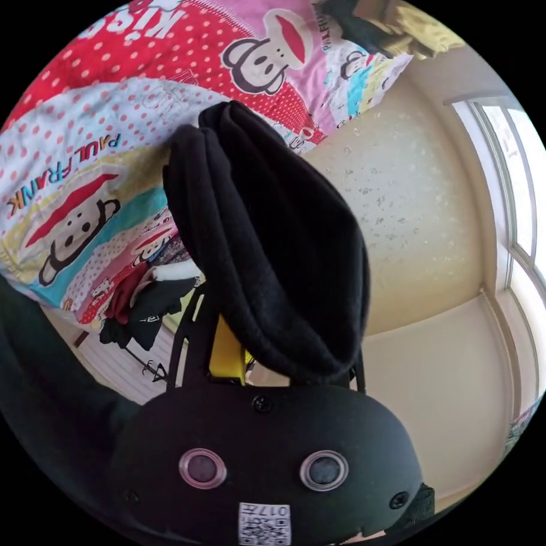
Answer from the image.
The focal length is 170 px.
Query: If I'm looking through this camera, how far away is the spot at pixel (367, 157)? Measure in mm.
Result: The depth is 1284 mm.
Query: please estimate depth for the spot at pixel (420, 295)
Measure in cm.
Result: 184.9 cm.
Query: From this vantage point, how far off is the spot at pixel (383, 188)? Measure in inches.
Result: Around 55.0 in.
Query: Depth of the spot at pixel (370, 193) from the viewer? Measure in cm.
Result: I'd estimate 148.0 cm.
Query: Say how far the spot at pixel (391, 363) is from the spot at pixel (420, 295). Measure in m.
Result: Approximately 1.044 m.
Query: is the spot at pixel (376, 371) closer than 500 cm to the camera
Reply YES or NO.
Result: YES
